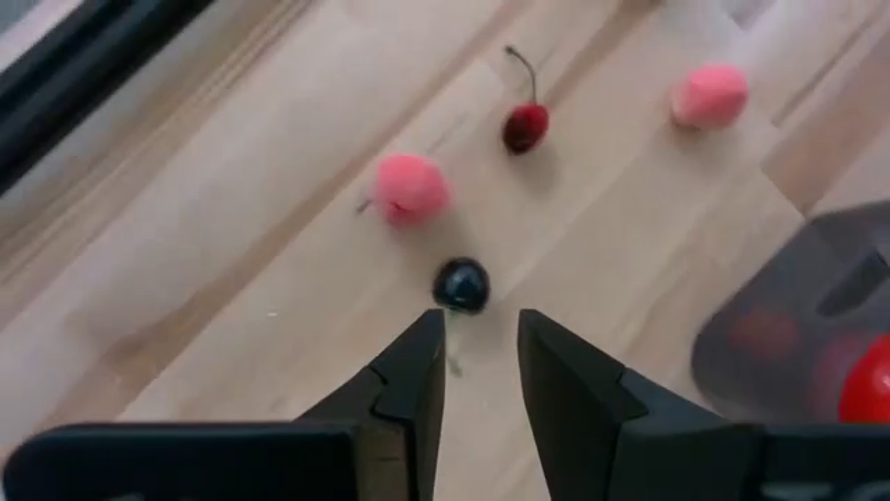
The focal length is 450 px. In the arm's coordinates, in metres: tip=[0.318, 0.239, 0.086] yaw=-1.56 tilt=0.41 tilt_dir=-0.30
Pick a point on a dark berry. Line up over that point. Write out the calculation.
Dark berry: at (462, 284)
Spot straight below the gripper: (443, 305)
Error right in the image ≈ 0.006 m
Error up in the image ≈ 0.010 m
Image right, in the arm's axes = (cos(yaw), sin(yaw)) = (cos(-1.56), sin(-1.56)) = (0.011, -1.000)
Image up, in the arm's axes = (-sin(yaw), cos(yaw)) = (1.000, 0.011)
Move = error right × image right + error up × image up = 0.006 × (0.011, -1.000) + 0.010 × (1.000, 0.011) = (0.010, -0.006) m
New position = tip + move = (0.318, 0.239) + (0.010, -0.006) = (0.328, 0.233) m
Distance to move = √(0.010² + (-0.006)²) = 0.012 m
Lined up before moving (within 0.02 m)? 0.012 < 0.02, so yes
